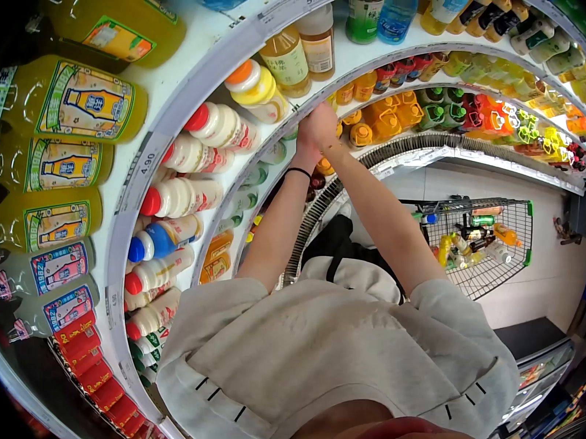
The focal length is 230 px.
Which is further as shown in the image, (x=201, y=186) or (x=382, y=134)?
(x=382, y=134)

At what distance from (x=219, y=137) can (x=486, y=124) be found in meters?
1.096

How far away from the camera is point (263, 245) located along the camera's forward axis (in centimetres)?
43.5

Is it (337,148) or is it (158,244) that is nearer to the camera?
(158,244)

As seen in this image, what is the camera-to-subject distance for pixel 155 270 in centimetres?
36.4

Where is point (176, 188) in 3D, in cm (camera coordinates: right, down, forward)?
(-18.2, -4.8, 31.6)

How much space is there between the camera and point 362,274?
1.837 feet

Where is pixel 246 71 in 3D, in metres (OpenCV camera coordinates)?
(-0.059, -0.179, 0.226)

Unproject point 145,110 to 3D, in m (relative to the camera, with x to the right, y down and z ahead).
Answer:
(-0.139, -0.100, 0.158)

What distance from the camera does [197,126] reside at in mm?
253

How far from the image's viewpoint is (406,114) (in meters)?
0.751

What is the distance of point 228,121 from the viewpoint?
29.2 centimetres

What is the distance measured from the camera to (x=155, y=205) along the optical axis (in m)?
0.278

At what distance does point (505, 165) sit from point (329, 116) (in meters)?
1.288

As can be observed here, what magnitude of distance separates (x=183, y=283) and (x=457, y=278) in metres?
1.254

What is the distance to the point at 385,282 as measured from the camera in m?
0.528

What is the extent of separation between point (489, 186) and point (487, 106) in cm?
91.7

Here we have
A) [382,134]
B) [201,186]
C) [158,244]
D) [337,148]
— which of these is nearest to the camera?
[158,244]

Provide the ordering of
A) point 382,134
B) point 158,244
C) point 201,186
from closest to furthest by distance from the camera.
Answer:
point 158,244 < point 201,186 < point 382,134

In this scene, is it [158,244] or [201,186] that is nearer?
[158,244]

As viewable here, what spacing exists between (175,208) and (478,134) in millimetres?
1336

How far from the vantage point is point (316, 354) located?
0.209 metres

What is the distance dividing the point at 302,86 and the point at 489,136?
1100 millimetres
